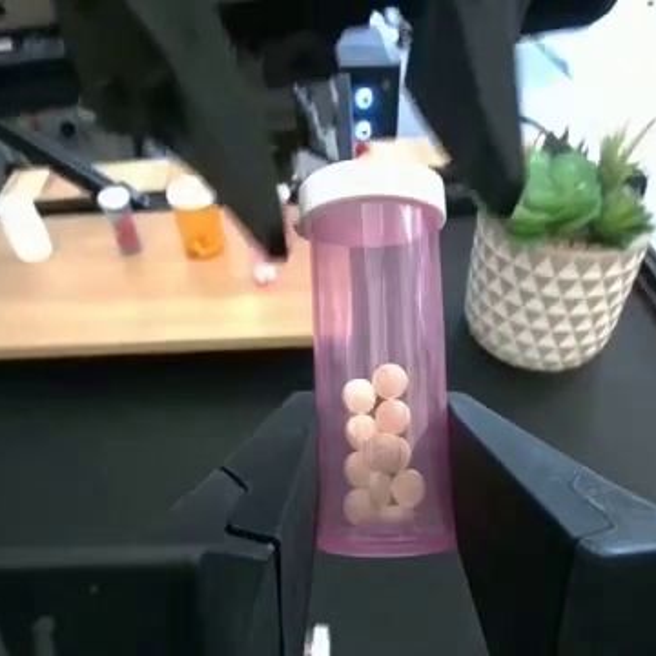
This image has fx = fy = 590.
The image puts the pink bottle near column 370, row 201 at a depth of 3.8 inches.
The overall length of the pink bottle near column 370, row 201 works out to 2.4 inches.
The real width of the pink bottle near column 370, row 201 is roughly 0.8 inches.
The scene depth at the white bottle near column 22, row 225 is 21.9 inches.
